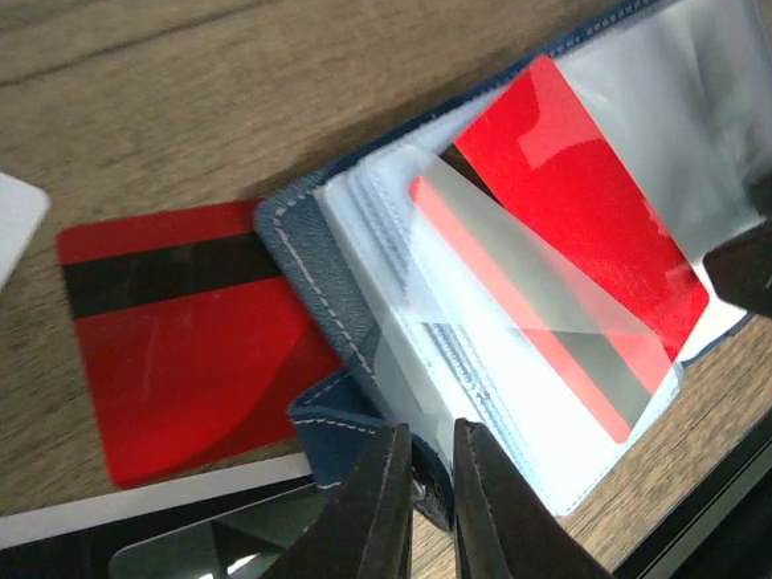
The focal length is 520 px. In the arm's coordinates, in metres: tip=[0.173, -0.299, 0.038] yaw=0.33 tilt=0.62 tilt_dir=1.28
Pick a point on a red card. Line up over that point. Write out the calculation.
Red card: at (201, 343)
Going straight down, the gripper lands at: (420, 445)
Offset right in the picture ≈ -0.040 m
Offset up in the picture ≈ 0.019 m
Picture right, in the arm's axes = (cos(yaw), sin(yaw)) = (cos(0.33), sin(0.33)) = (0.946, 0.324)
Picture up, in the arm's axes = (-sin(yaw), cos(yaw)) = (-0.324, 0.946)
Move = offset right × picture right + offset up × picture up = -0.040 × (0.946, 0.324) + 0.019 × (-0.324, 0.946) = (-0.044, 0.005) m
Target = tip + move = (0.173, -0.299) + (-0.044, 0.005) = (0.129, -0.294) m
Distance to move = √((-0.044)² + 0.005²) = 0.044 m
Lined up before moving (within 0.02 m)? 0.044 ≥ 0.02, so no
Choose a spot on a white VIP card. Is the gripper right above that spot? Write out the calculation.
White VIP card: at (24, 204)
Going straight down, the gripper lands at: (420, 445)
Offset right in the picture ≈ -0.072 m
Offset up in the picture ≈ 0.048 m
Picture right, in the arm's axes = (cos(yaw), sin(yaw)) = (cos(0.33), sin(0.33)) = (0.946, 0.324)
Picture up, in the arm's axes = (-sin(yaw), cos(yaw)) = (-0.324, 0.946)
Move = offset right × picture right + offset up × picture up = -0.072 × (0.946, 0.324) + 0.048 × (-0.324, 0.946) = (-0.084, 0.022) m
Target = tip + move = (0.173, -0.299) + (-0.084, 0.022) = (0.089, -0.277) m
Distance to move = √((-0.084)² + 0.022²) = 0.087 m
Lined up (within 0.02 m)? 0.087 ≥ 0.02, so no
